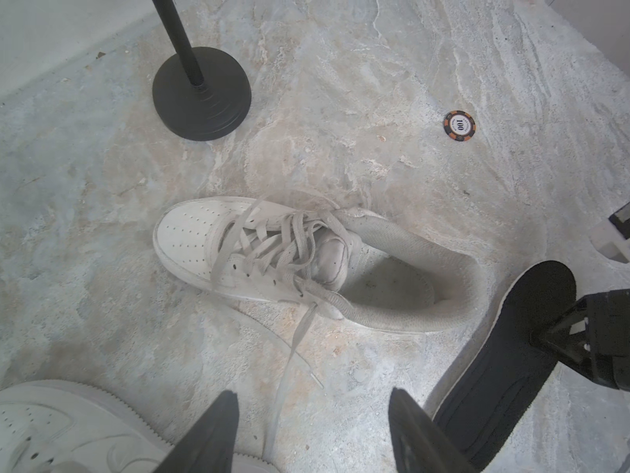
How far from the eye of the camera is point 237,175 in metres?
0.30

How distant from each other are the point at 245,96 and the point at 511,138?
1.088 feet

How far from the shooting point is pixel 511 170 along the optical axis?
1.069 feet

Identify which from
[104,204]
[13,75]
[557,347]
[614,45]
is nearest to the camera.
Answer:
[557,347]

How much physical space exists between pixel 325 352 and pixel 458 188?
9.18 inches

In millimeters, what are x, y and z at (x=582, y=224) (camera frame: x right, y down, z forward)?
(317, -14, 313)

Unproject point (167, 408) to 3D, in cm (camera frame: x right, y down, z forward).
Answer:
(-13.8, 15.0, 24.0)

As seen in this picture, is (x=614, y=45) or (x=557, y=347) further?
(x=614, y=45)

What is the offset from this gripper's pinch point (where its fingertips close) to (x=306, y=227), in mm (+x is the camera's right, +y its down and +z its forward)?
(-6, -60, 102)

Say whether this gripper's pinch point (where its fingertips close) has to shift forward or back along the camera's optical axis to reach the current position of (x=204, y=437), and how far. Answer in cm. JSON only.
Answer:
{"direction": "back", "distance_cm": 2.6}

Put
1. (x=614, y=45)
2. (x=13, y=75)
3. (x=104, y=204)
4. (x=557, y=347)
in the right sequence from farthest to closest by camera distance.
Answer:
1. (x=614, y=45)
2. (x=13, y=75)
3. (x=104, y=204)
4. (x=557, y=347)

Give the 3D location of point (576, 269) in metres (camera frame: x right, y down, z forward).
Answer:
(0.297, 0.036, 0.298)

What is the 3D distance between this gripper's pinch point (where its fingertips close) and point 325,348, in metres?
0.18

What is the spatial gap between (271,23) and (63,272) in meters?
0.37

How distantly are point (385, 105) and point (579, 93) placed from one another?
26.8 cm

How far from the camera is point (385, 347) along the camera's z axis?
0.27m

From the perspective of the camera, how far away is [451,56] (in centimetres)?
36.4

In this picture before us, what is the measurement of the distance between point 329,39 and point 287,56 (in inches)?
2.41

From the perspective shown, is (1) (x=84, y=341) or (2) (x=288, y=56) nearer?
(1) (x=84, y=341)

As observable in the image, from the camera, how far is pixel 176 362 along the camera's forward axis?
9.87 inches

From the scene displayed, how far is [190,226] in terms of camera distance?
248 millimetres

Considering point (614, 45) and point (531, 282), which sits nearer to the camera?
point (531, 282)

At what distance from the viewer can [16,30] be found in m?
0.31

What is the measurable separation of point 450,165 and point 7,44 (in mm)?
535

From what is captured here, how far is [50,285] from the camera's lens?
26.1cm

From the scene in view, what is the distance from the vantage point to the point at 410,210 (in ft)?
1.00

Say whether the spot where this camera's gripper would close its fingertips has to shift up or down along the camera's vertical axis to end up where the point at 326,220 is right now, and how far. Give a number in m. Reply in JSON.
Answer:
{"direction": "up", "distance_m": 0.064}
